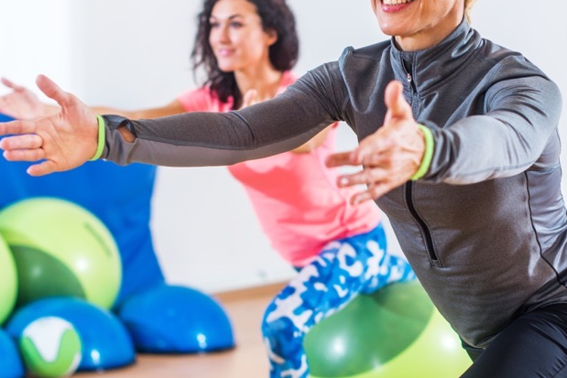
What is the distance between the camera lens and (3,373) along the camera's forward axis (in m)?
4.93

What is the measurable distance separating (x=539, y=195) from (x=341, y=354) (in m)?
1.82

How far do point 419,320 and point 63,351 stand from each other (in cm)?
172

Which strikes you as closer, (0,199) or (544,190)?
(544,190)

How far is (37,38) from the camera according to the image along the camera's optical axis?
6281 mm

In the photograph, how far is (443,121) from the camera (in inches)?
84.8

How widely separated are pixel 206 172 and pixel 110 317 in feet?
5.71

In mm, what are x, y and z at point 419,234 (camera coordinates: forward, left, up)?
(2195, -230, -77)

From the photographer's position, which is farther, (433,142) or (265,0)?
(265,0)

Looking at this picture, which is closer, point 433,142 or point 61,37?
point 433,142

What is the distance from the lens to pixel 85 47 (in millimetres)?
6450

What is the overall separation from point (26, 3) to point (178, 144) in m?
4.21

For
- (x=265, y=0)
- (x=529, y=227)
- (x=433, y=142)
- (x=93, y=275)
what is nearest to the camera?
(x=433, y=142)

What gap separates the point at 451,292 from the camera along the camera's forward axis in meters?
2.24

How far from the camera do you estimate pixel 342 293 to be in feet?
11.9

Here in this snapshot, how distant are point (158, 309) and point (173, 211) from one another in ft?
3.86

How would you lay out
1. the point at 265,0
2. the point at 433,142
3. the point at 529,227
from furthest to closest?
the point at 265,0
the point at 529,227
the point at 433,142

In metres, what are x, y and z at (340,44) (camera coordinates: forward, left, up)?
(7.52, -0.33, 0.83)

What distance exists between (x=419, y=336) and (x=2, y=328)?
2.11m

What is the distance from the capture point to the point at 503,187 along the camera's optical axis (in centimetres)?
209

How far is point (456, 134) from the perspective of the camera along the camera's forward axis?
173 centimetres

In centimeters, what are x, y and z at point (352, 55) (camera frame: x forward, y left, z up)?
(234, -12, 24)

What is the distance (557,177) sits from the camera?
2.19 m
